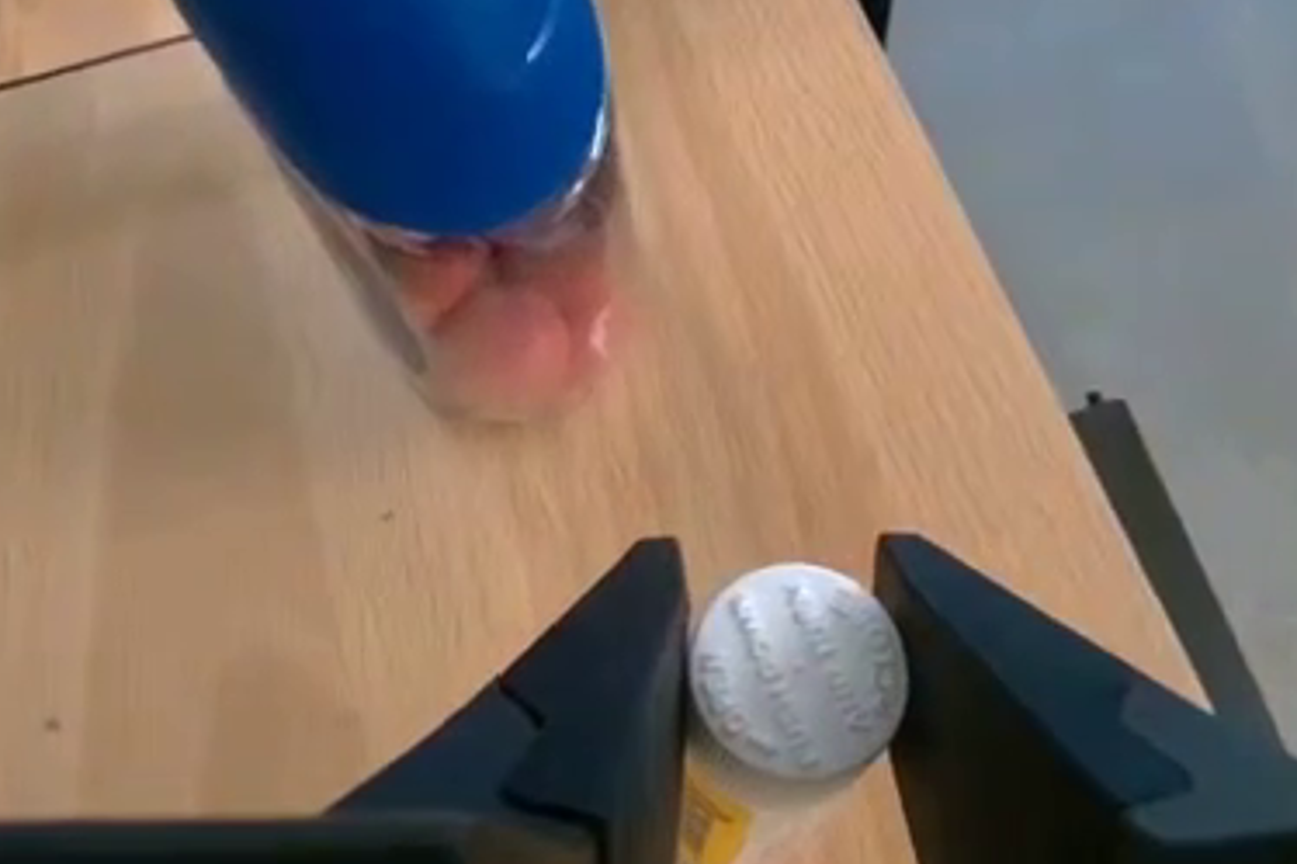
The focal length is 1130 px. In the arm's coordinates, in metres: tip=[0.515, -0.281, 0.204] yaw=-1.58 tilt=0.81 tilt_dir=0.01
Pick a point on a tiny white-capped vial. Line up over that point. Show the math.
Tiny white-capped vial: at (795, 674)
Going straight down, the gripper lands at: (796, 577)
Error right in the image ≈ -0.002 m
Error up in the image ≈ -0.014 m
Image right, in the arm's axes = (cos(yaw), sin(yaw)) = (cos(-1.58), sin(-1.58)) = (-0.009, -1.000)
Image up, in the arm's axes = (-sin(yaw), cos(yaw)) = (1.000, -0.009)
Move = error right * image right + error up * image up = -0.002 * (-0.009, -1.000) + (-0.014) * (1.000, -0.009) = (-0.014, 0.002) m
Goal = tip + move = (0.515, -0.281) + (-0.014, 0.002) = (0.501, -0.279) m
Distance to move = sqrt((-0.014)^2 + 0.002^2) = 0.014 m
Lined up before moving (within 0.02 m)? 0.014 < 0.02, so yes
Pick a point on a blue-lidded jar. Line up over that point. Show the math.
Blue-lidded jar: at (407, 22)
Going straight down, the gripper lands at: (796, 577)
Error right in the image ≈ -0.035 m
Error up in the image ≈ 0.043 m
Image right, in the arm's axes = (cos(yaw), sin(yaw)) = (cos(-1.58), sin(-1.58)) = (-0.009, -1.000)
Image up, in the arm's axes = (-sin(yaw), cos(yaw)) = (1.000, -0.009)
Move = error right * image right + error up * image up = -0.035 * (-0.009, -1.000) + 0.043 * (1.000, -0.009) = (0.043, 0.035) m
Goal = tip + move = (0.515, -0.281) + (0.043, 0.035) = (0.558, -0.246) m
Distance to move = sqrt(0.043^2 + 0.035^2) = 0.055 m
Lined up before moving (within 0.02 m)? 0.055 >= 0.02, so no
